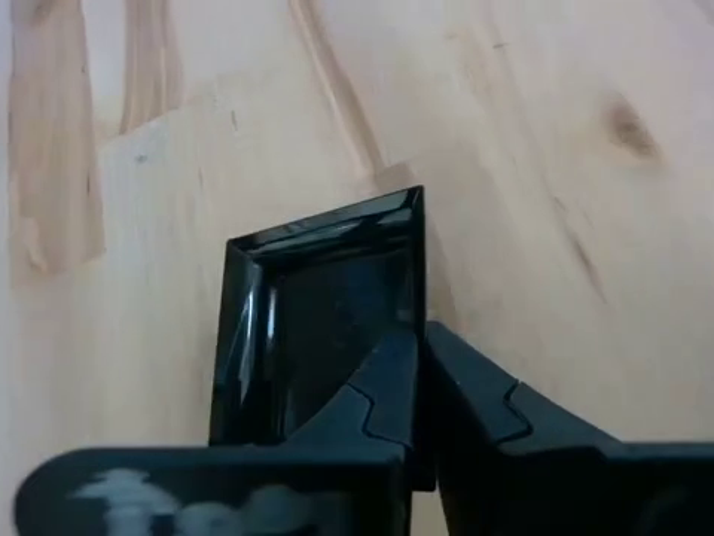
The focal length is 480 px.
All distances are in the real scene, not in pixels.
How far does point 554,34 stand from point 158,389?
0.165 meters

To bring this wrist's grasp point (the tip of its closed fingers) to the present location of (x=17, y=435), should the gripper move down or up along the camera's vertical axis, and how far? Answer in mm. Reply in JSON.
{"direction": "down", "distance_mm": 37}

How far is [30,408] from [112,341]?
0.035 meters

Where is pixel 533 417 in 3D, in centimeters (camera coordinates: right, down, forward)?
(2.4, 2.0, 6.4)

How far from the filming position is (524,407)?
6.6cm

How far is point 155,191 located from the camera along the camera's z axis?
179 mm

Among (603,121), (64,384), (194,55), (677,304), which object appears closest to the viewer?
(677,304)

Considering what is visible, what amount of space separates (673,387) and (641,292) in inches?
0.92

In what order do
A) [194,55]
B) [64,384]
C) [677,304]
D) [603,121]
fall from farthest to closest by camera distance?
[194,55]
[64,384]
[603,121]
[677,304]

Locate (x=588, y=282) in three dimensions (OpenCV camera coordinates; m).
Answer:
(0.060, 0.004, 0.122)

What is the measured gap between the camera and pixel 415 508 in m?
0.118

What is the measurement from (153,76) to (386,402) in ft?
0.606

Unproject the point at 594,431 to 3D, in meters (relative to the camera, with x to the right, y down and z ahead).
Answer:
(0.031, 0.021, 0.061)

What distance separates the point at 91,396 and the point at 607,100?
18.2 cm

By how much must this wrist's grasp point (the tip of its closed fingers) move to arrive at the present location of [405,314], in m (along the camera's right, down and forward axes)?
(-0.004, -0.007, 0.007)

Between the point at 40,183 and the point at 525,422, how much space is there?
0.210 metres

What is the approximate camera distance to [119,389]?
15.7 centimetres

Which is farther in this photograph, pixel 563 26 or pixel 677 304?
pixel 563 26

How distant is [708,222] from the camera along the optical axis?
4.61 inches

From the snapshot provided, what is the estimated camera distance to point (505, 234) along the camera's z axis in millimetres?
133

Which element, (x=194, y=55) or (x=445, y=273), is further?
(x=194, y=55)

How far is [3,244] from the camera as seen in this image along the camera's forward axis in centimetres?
19.5

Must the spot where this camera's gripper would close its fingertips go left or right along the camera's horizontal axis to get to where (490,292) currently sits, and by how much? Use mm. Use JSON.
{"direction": "right", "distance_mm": 20}

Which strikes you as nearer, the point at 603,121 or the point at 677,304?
the point at 677,304

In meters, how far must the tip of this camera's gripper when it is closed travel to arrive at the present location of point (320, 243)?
0.040

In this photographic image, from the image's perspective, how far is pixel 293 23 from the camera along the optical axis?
0.185m

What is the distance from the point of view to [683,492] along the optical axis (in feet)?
0.109
